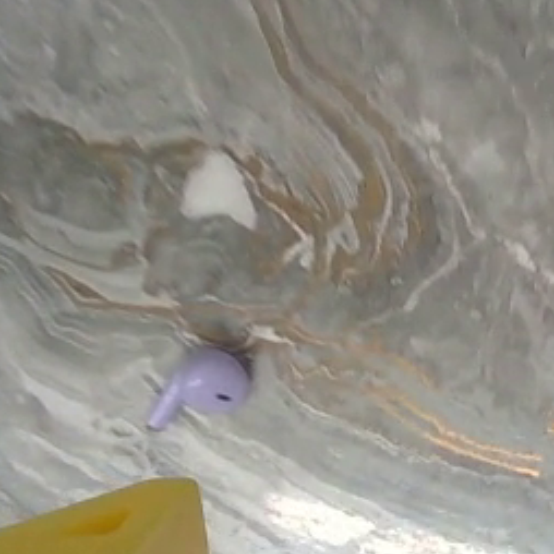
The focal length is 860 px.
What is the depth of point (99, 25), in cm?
22.3
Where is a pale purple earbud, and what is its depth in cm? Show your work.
Position in the image: (212, 382)
Opposite edges: (189, 354), (202, 411)
Size in pixels = sqrt((202 - 189)^2 + (411 - 354)^2) = 58 px
True size: about 1.4 cm
Distance from the camera = focal length * true size / size in pixels = 860 * 1.4 / 58 = 20.8 cm
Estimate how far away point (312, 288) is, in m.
0.20
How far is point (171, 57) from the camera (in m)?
0.21
